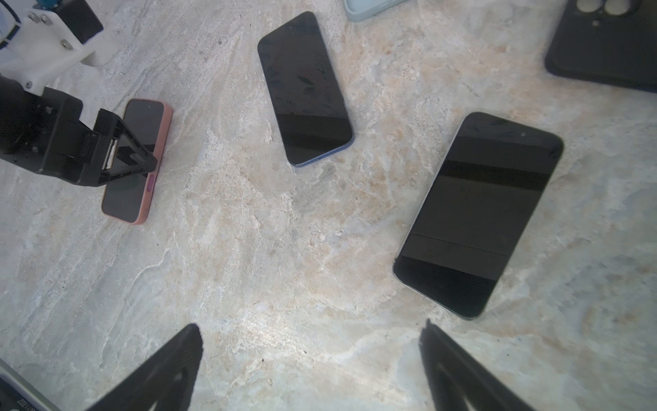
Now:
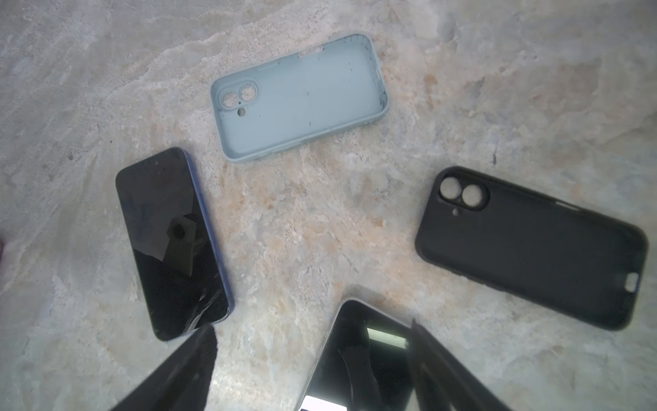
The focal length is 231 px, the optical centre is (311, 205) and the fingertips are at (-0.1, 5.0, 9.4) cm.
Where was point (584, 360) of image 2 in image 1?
out of view
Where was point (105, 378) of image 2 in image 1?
[246, 201]
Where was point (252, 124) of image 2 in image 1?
out of view
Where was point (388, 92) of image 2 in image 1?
out of view
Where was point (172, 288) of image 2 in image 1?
[303, 128]
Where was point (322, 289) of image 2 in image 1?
[440, 115]
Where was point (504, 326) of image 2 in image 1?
out of view
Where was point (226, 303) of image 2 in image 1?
[349, 131]
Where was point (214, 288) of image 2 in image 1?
[339, 122]
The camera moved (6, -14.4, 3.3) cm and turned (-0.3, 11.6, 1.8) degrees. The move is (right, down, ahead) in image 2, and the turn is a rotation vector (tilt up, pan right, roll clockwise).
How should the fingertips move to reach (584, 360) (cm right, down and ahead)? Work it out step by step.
Match in image 1: out of view, so can't triangulate
Estimated depth ~ 16.9 cm
Right of the camera ~ 20.1 cm
Down from the camera ~ 10.5 cm
From the fingertips = (right, down, depth) - fingertips = (20.1, 10.5, 16.9) - (-0.1, 5.0, 9.4) = (20.2, 5.5, 7.5) cm
If I closed now, would that point be between the fingertips? no
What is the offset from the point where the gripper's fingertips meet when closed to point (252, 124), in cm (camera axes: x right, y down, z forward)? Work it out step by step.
Match in image 1: out of view, so can't triangulate
Estimated depth ~ 20.7 cm
Right of the camera ~ -5.2 cm
Down from the camera ~ -6.9 cm
From the fingertips = (right, down, depth) - fingertips = (-5.2, -6.9, 20.7) - (-0.1, 5.0, 9.4) = (-5.1, -11.9, 11.3) cm
If I closed now, would that point be between the fingertips? no
